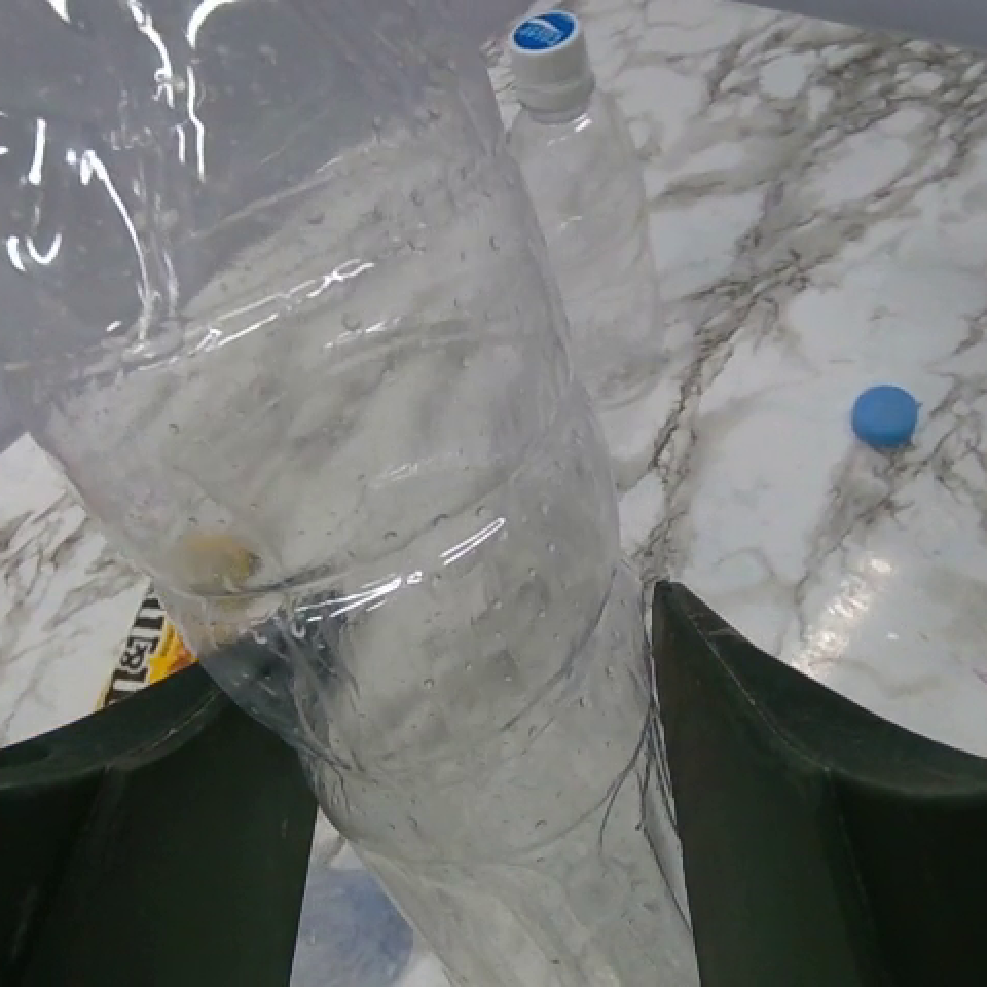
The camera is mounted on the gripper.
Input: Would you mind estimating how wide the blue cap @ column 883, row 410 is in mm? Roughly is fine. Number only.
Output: 32
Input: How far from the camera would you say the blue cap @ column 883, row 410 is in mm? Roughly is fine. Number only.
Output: 422
